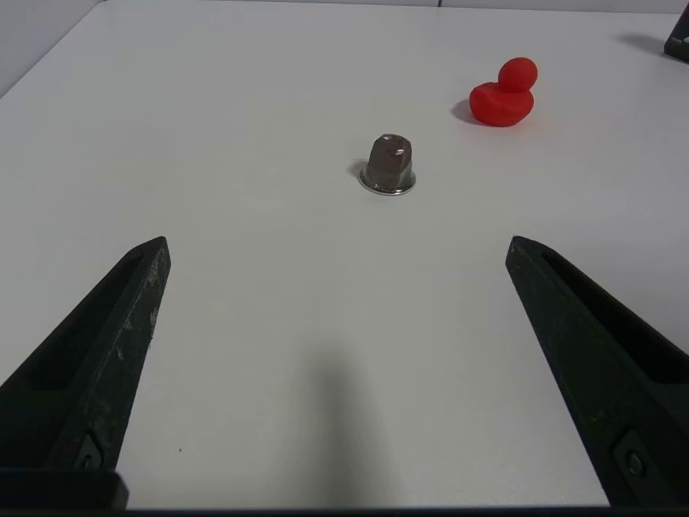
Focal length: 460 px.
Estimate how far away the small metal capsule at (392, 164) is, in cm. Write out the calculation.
True span ≈ 4.3 cm
Endpoints: (379, 193), (406, 138)
Span in pixels = √((406 - 379)² + (193 - 138)²) = 61 px
Depth = focal length · true span / span in pixels = 460 · 4.3 / 61 = 32.4 cm
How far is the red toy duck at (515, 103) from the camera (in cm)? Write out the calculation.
True span ≈ 3.8 cm
Endpoints: (497, 81), (525, 116)
Span in pixels = √((525 - 497)² + (116 - 81)²) = 45 px
Depth = focal length · true span / span in pixels = 460 · 3.8 / 45 = 38.8 cm
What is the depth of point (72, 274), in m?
0.285
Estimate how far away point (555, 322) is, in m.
0.116
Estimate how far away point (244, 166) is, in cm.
36.2
